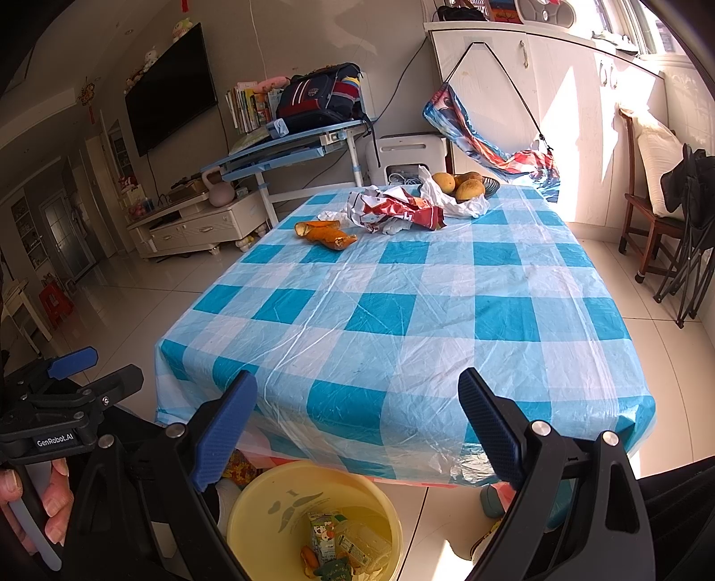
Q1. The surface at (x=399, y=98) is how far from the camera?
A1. About 42.3 in

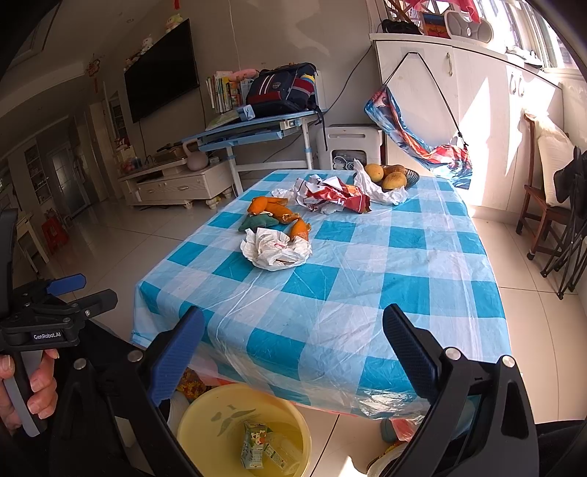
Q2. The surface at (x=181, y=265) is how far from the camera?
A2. About 12.6 in

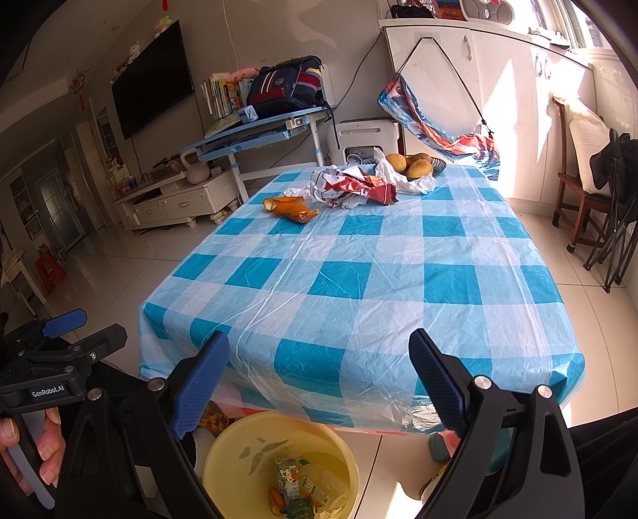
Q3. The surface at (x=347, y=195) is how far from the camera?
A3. About 14.6 in

